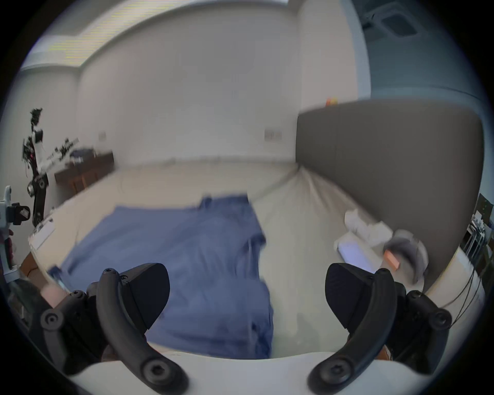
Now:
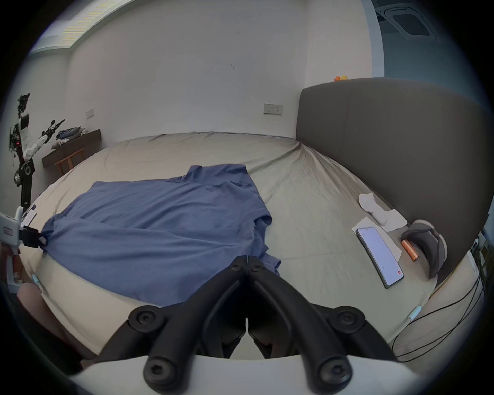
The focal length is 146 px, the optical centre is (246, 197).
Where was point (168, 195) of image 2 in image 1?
[185, 222]
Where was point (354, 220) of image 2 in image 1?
[337, 236]
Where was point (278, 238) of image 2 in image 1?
[270, 258]
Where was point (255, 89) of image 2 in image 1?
[255, 116]
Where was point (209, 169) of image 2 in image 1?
[217, 201]
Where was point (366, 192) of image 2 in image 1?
[351, 209]
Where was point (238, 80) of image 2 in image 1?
[239, 108]
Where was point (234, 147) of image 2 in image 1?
[238, 175]
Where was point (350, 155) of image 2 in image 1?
[342, 176]
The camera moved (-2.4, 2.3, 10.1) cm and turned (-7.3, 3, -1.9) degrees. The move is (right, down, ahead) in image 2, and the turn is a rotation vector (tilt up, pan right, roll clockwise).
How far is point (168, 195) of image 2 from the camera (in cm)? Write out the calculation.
Same point in image 1: (185, 222)
Lens distortion: too large to triangulate
Depth by eye ~ 36.2 cm
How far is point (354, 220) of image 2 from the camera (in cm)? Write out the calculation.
Same point in image 1: (337, 236)
Lens distortion: too large to triangulate
Depth by eye ~ 31.9 cm
